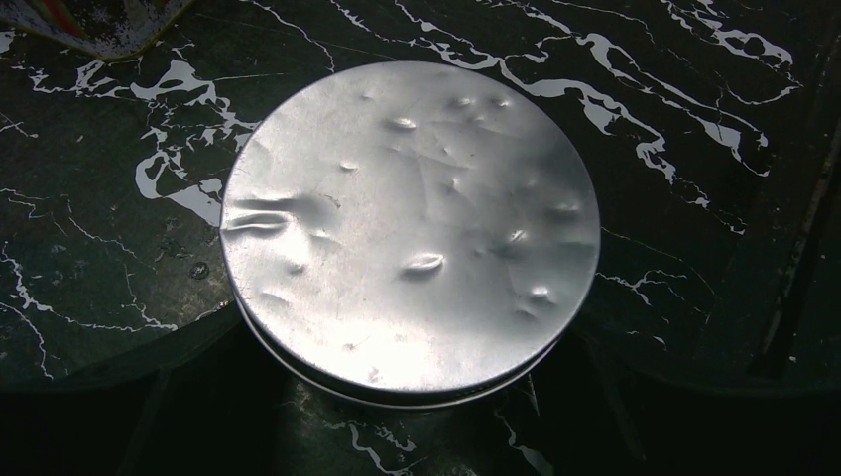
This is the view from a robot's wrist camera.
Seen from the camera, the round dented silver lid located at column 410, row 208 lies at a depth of 3.6 inches.
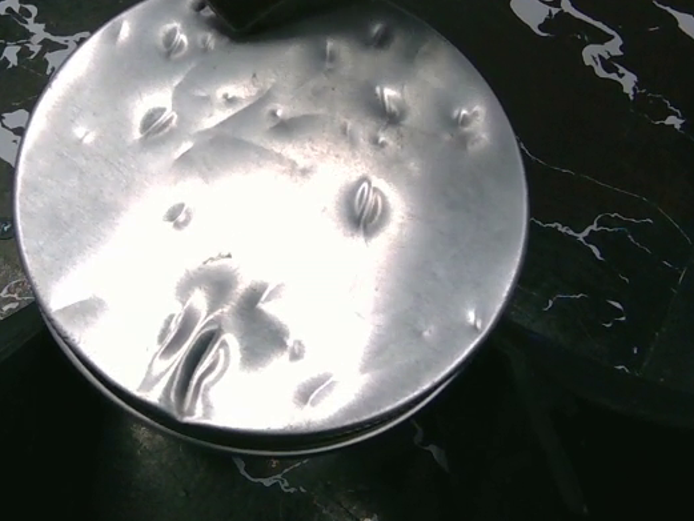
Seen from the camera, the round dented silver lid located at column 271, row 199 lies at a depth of 3.5 inches.
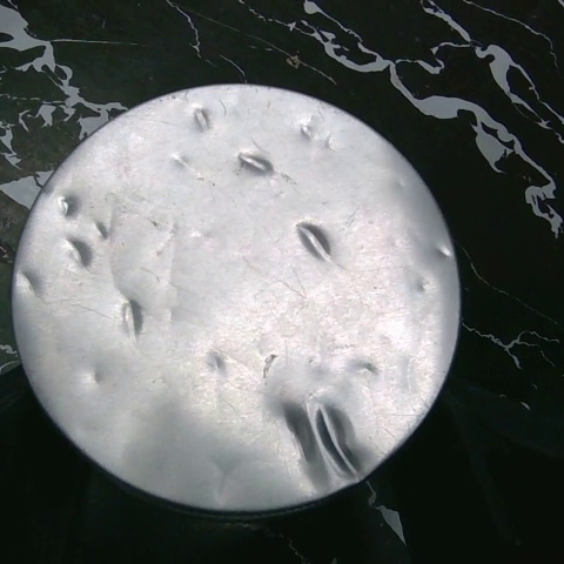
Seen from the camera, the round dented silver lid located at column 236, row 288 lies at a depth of 3.5 inches.
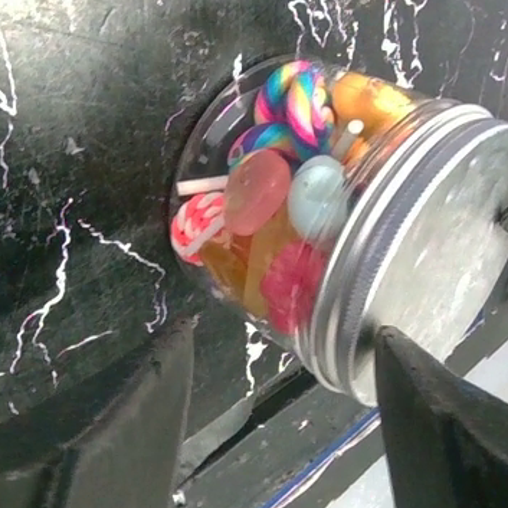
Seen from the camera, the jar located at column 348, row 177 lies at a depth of 5.5 inches.
